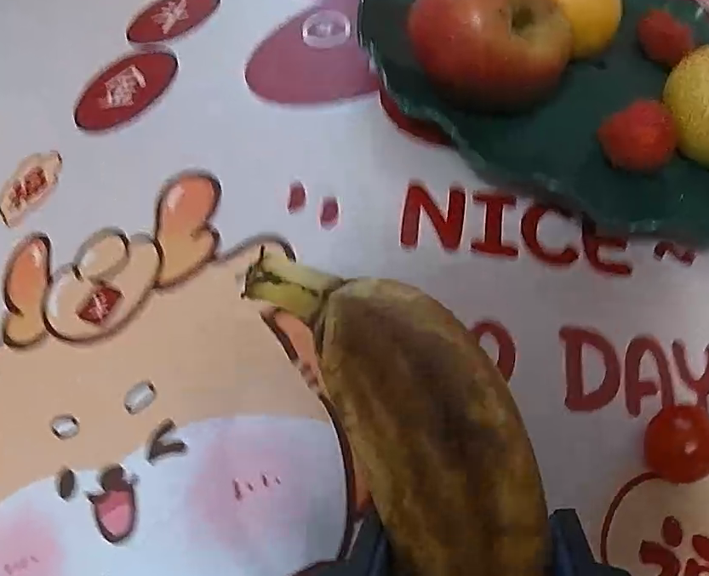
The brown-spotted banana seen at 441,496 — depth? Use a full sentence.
The depth of the brown-spotted banana seen at 441,496 is 8.7 cm.
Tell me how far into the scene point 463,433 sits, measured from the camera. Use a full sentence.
From the viewpoint of this photo, point 463,433 is 8.8 cm away.
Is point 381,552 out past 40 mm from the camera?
Yes.
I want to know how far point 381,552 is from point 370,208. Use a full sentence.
A string stretched from point 381,552 to point 370,208 would measure 13.4 cm.
